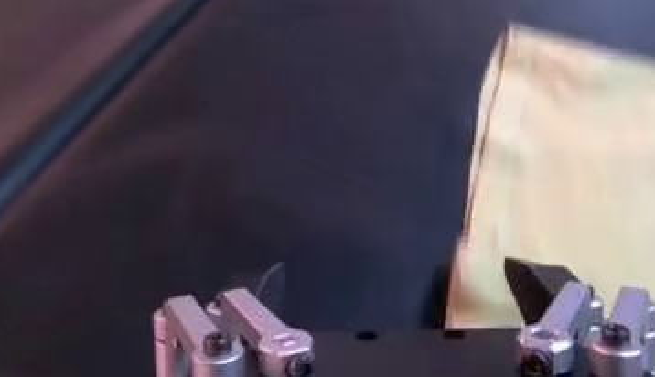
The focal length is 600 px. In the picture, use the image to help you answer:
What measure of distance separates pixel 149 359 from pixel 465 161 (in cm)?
20.6

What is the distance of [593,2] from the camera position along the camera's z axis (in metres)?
0.51

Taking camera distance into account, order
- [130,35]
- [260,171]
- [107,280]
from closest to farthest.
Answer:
[107,280]
[260,171]
[130,35]

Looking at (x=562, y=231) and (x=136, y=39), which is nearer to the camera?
(x=562, y=231)

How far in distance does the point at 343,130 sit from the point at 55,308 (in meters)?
0.19

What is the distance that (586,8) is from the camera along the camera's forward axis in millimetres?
498

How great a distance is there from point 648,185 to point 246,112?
0.25 metres

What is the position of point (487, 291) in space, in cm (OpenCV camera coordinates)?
(7.8, 5.0, 29.2)

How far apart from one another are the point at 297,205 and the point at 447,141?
4.24 inches

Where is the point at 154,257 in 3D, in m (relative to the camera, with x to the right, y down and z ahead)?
(-0.085, 0.033, 0.311)

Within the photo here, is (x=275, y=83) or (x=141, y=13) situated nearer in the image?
(x=275, y=83)

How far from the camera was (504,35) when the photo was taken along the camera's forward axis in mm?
459

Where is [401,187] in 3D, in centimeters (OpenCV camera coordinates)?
(4.3, -0.1, 34.8)

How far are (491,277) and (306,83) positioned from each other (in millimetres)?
193

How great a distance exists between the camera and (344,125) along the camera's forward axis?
386mm

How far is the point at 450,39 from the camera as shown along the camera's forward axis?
459 mm

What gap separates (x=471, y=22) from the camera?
1.567 ft

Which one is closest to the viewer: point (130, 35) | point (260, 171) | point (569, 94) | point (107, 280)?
point (107, 280)

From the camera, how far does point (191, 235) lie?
0.32m

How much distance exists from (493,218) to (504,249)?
22 mm

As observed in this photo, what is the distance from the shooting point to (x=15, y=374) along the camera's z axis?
0.27 m

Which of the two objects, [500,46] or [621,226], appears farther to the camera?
[500,46]

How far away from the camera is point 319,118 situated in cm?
39.0
